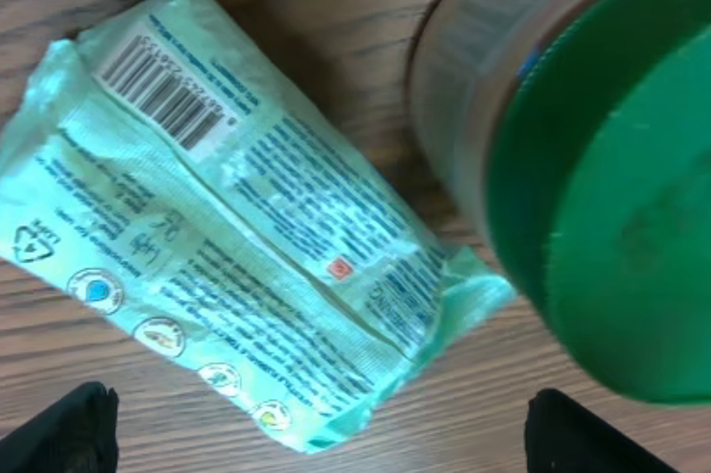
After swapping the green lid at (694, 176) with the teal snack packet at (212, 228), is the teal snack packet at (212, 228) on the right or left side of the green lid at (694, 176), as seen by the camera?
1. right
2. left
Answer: 1
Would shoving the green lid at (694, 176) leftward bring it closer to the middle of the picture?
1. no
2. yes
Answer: 2
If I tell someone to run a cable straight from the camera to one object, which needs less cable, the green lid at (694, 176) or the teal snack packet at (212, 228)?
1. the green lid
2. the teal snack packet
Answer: 1
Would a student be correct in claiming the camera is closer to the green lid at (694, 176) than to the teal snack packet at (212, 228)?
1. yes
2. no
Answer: 1
